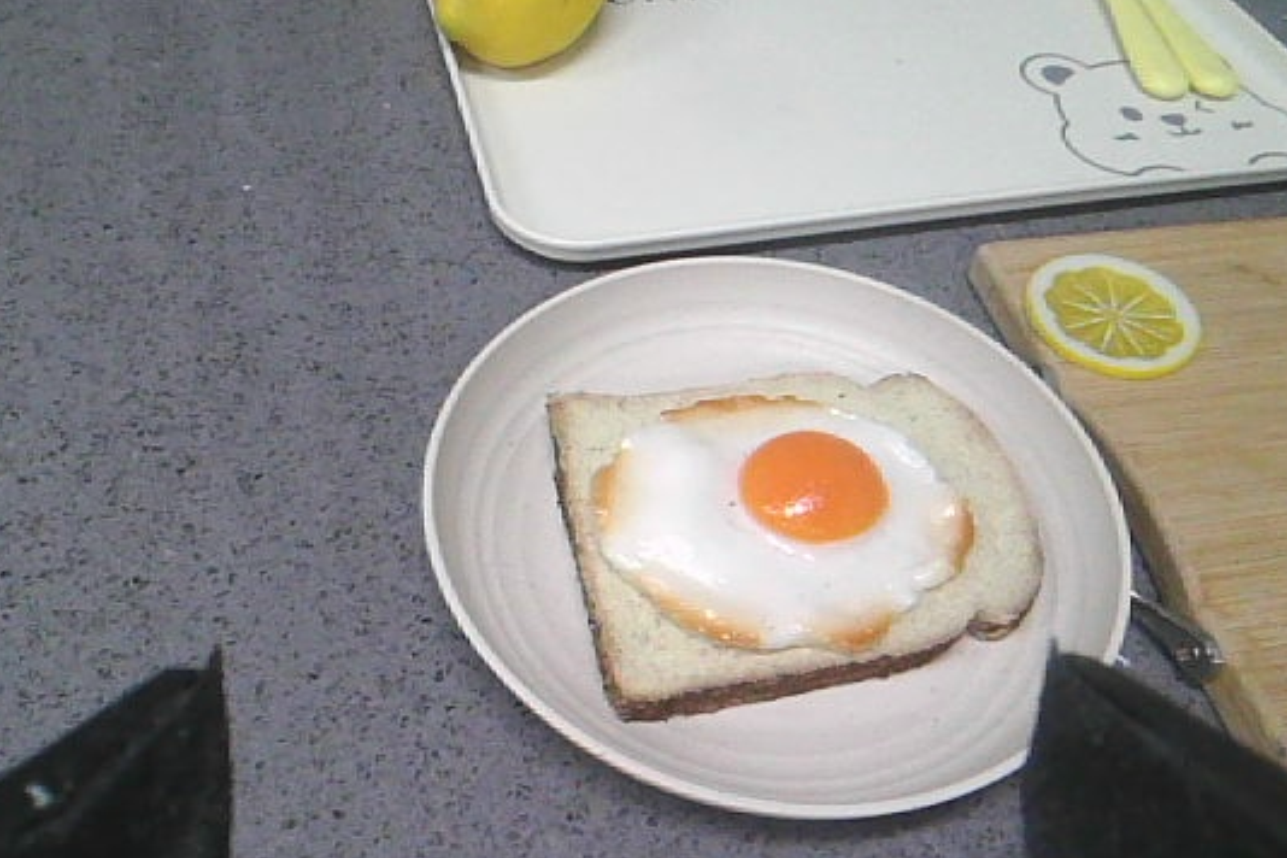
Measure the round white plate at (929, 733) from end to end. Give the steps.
Real size ≈ 19.4 cm
Edges: (427, 537), (1126, 537)
Size in pixels = 1126 − 427 = 699 px
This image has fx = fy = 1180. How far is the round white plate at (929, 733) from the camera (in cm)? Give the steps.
Distance from the camera = focal length × real size ÷ size in pixels = 1180 × 19.4 ÷ 699 = 32.7 cm
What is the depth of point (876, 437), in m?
0.35
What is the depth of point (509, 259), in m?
0.43
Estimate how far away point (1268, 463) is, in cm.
36.8
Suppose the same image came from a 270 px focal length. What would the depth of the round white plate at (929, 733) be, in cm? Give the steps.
Distance from the camera = focal length × real size ÷ size in pixels = 270 × 19.4 ÷ 699 = 7.5 cm
